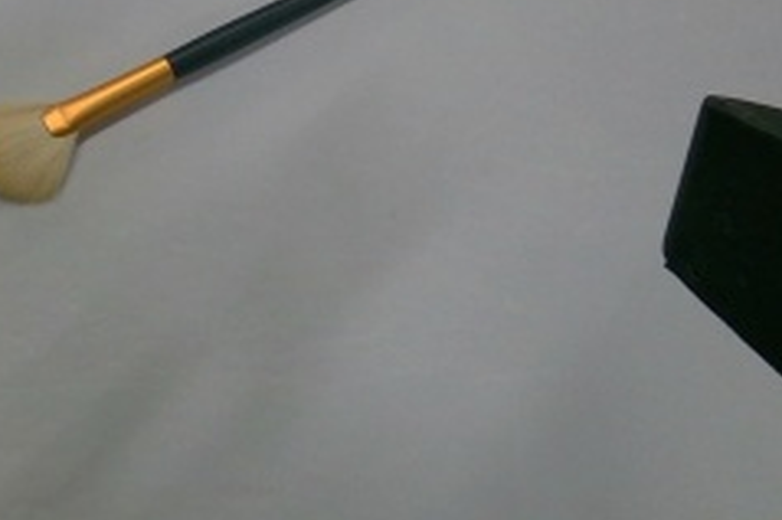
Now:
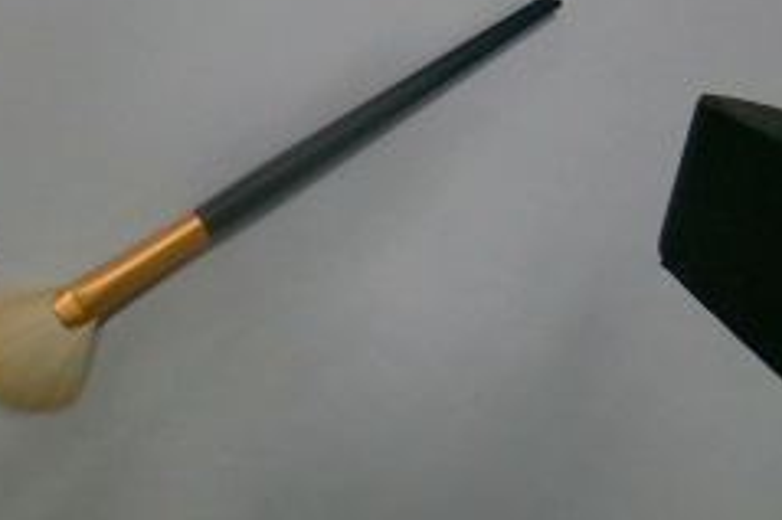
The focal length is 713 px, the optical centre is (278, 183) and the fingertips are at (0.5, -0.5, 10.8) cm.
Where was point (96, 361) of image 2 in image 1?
[75, 170]
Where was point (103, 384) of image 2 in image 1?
[80, 190]
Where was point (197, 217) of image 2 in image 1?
[165, 59]
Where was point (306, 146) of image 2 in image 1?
[255, 14]
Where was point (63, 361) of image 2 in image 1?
[48, 161]
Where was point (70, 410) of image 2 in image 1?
[51, 206]
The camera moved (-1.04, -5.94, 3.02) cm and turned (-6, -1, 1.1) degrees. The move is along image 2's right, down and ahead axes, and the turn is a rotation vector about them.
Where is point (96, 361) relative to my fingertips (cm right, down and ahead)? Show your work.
Match in image 1: (75, 170)
Lens distortion: small
With the camera's turn undone = (75, 170) rotated by (6, 1, -1.1) degrees = (86, 99)
Disparity in y = 99 - 361 = -262 px
Pixels from centre = 99 - 183 = -84 px
Depth = (focal length * move down - pixels from centre * move ahead) / disparity = (713 * (-5.94) - (-84) * 3.02) / (-262) = (-4235.22 - (-253.68)) / (-262) = -3981.54 / (-262) = 15.2 cm
Right of the camera = (x - centre x) * depth / focal length = (96 - 278) * 15.2 / 713 = -3.9 cm
Down from the camera = (y - centre y) * depth / focal length = (361 - 183) * 15.2 / 713 = 3.8 cm
From the fingertips = (right, down, depth) - fingertips = (-3.9, 3.8, 15.2) - (0.5, -0.5, 10.8) = (-4.4, 4.3, 4.4) cm
Would closing now pinch that exact spot? no
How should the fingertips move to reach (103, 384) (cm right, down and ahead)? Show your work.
Match in image 1: (80, 190)
Lens distortion: small
With the camera's turn undone = (80, 190) rotated by (6, 1, -1.1) degrees = (92, 119)
Disparity in y = 119 - 384 = -265 px
Pixels from centre = 119 - 183 = -64 px
Depth = (focal length * move down - pixels from centre * move ahead) / disparity = (713 * (-5.94) - (-64) * 3.02) / (-265) = (-4235.22 - (-193.28)) / (-265) = -4041.94 / (-265) = 15.3 cm
Right of the camera = (x - centre x) * depth / focal length = (103 - 278) * 15.3 / 713 = -3.8 cm
Down from the camera = (y - centre y) * depth / focal length = (384 - 183) * 15.3 / 713 = 4.3 cm
From the fingertips = (right, down, depth) - fingertips = (-3.8, 4.3, 15.3) - (0.5, -0.5, 10.8) = (-4.3, 4.8, 4.5) cm
Would closing now pinch that exact spot? no
